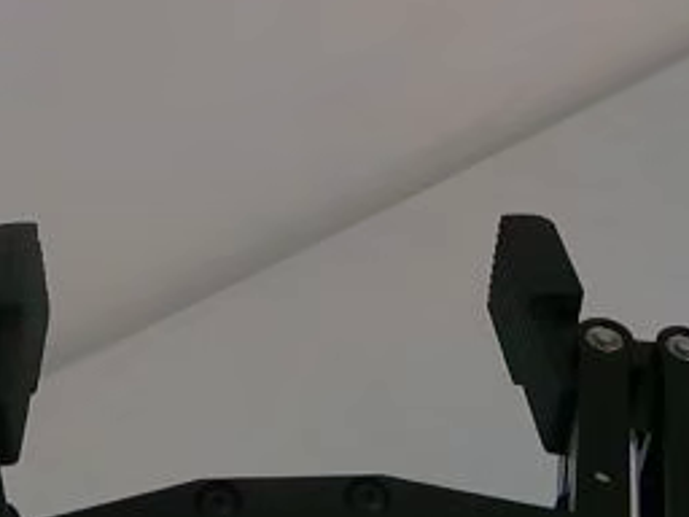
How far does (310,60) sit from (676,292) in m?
0.15

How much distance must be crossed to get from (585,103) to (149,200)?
0.22m

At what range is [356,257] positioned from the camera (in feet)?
1.26

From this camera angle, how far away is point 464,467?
0.31m

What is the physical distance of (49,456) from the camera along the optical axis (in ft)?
1.03

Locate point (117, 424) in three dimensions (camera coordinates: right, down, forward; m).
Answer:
(-0.069, 0.050, 0.323)

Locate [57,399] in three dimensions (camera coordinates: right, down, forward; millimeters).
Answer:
(-91, 44, 334)

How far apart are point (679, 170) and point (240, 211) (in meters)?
0.17

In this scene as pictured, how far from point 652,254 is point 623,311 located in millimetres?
32

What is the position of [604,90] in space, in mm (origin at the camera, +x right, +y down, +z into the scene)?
(119, -78, 498)

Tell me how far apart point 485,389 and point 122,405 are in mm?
111

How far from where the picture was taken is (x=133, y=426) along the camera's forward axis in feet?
1.06

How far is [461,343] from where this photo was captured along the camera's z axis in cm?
34.5

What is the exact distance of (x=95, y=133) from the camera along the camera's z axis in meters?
0.35

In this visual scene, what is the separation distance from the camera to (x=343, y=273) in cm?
37.8

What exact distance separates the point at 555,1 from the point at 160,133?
20.1 centimetres

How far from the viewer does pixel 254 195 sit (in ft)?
1.35

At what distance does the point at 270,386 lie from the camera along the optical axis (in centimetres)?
33.3
